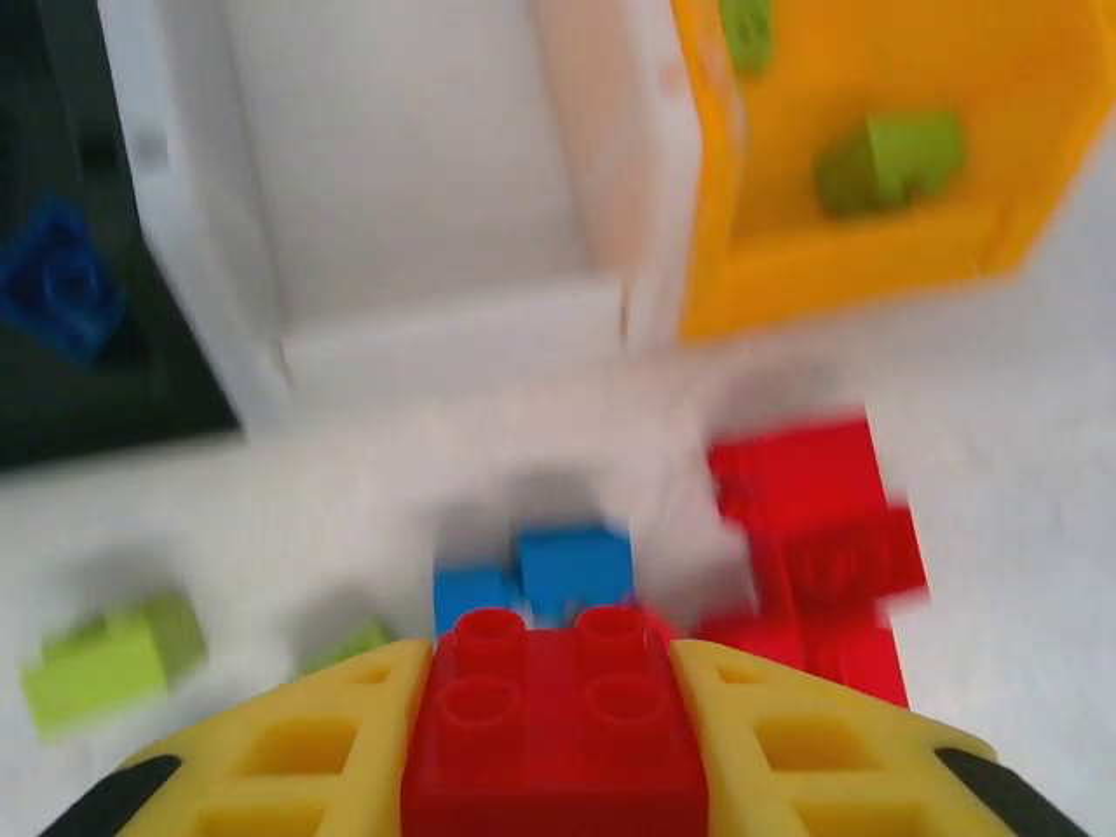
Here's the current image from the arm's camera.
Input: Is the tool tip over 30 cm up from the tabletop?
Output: no
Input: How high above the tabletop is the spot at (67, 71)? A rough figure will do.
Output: 8 cm
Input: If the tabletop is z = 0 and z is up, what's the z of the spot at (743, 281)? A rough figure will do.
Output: 5 cm
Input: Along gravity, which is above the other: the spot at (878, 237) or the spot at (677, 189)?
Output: the spot at (677, 189)
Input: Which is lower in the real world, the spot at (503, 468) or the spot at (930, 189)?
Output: the spot at (503, 468)
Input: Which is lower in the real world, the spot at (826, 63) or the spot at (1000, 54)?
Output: the spot at (826, 63)
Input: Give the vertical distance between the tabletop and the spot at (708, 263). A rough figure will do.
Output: 5 cm
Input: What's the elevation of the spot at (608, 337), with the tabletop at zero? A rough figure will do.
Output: 3 cm
